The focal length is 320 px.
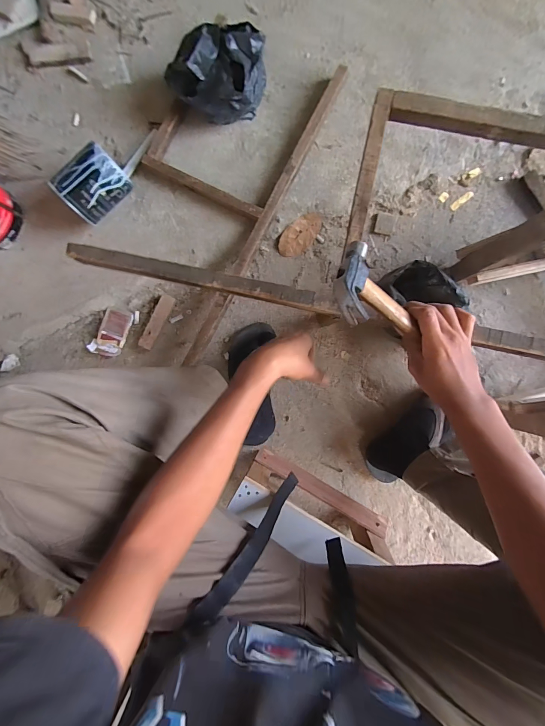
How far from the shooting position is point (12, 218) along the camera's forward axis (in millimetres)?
726

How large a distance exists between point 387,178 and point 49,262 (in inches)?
31.41

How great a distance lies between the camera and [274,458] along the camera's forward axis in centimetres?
65.4

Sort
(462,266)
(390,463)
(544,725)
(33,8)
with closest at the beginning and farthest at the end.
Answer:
(544,725) → (390,463) → (462,266) → (33,8)

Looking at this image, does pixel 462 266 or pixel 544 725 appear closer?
pixel 544 725

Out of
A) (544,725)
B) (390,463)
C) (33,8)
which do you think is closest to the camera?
(544,725)

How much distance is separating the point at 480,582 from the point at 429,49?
3.278 ft

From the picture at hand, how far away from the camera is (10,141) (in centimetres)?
71.4

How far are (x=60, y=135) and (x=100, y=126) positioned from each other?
9.6 centimetres

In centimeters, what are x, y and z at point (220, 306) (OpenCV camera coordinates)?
(-11.3, -12.2, 69.9)

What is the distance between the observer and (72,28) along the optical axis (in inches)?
30.00

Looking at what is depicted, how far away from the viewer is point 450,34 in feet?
2.316

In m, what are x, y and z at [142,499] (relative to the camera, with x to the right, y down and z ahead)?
(-0.129, 0.136, 0.323)

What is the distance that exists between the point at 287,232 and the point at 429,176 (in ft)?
1.104

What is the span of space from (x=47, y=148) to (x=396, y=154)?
31.41 inches

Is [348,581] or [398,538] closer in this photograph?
[348,581]

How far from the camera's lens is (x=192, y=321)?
76.7 cm

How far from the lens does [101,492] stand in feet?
1.147

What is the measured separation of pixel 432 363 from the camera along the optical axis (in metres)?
0.385

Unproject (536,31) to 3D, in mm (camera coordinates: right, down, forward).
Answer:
(572, -718, 699)

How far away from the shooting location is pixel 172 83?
66.6cm

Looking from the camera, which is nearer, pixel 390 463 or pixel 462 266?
pixel 390 463

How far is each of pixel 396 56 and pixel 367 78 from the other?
0.079 m
